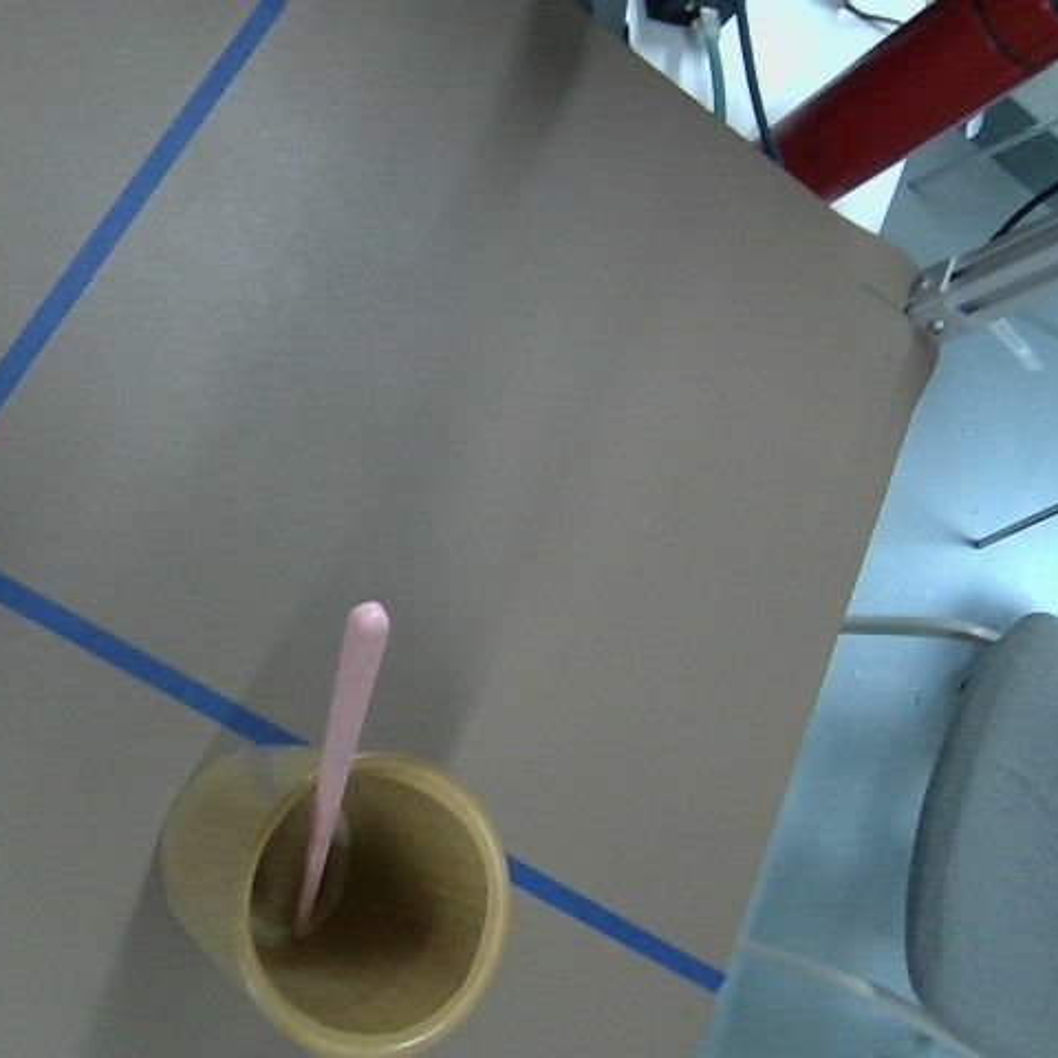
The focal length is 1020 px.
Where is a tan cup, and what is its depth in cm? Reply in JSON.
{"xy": [400, 957], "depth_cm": 32.9}
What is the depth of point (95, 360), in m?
0.41
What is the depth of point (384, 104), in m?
0.48
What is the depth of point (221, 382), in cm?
42.8
